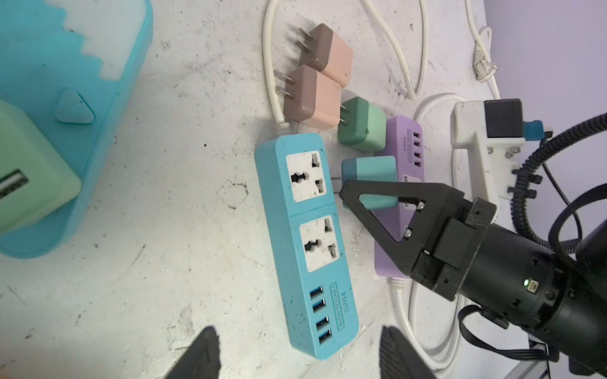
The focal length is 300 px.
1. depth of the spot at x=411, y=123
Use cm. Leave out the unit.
33.4
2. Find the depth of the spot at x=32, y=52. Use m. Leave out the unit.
0.133
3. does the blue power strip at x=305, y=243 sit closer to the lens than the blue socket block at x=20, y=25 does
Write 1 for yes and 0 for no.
0
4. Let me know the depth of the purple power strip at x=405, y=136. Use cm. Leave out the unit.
32.4
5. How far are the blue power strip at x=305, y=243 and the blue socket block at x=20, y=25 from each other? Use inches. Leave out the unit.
7.5
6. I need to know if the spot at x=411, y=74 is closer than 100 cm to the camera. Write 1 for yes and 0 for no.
1
